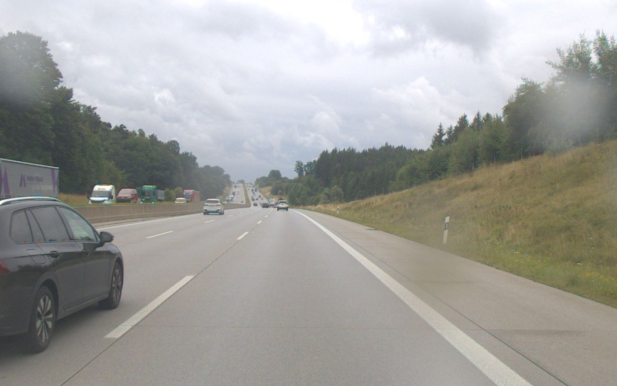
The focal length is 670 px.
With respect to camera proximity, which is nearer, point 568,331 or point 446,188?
point 568,331

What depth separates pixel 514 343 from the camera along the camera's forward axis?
7293 millimetres

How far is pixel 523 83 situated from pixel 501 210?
32.7m

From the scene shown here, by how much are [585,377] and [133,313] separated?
569 centimetres

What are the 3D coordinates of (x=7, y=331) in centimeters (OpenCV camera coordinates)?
(-255, 112, 570)

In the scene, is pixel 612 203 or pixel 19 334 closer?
pixel 19 334

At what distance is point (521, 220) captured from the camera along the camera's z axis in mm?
29631

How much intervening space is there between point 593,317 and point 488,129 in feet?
234

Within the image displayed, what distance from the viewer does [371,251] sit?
2046 centimetres

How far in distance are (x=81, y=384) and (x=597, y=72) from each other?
190 feet

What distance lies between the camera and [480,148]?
79087mm

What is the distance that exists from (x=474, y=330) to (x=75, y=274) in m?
4.69

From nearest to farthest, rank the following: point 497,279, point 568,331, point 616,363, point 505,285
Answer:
point 616,363 < point 568,331 < point 505,285 < point 497,279

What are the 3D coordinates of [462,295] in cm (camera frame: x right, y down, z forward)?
(253, 161, 1106)

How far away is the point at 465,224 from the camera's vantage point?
33.6 meters

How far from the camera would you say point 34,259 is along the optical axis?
21.2 feet

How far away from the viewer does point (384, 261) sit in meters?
17.2

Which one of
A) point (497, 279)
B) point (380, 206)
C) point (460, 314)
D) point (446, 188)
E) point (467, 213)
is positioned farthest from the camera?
point (380, 206)

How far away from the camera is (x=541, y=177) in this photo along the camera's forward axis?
4003 centimetres

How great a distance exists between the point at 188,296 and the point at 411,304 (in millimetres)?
3451

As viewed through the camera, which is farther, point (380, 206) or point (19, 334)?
point (380, 206)

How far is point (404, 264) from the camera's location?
53.8ft

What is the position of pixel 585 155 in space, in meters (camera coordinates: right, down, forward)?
(16.99, -2.17, 41.33)
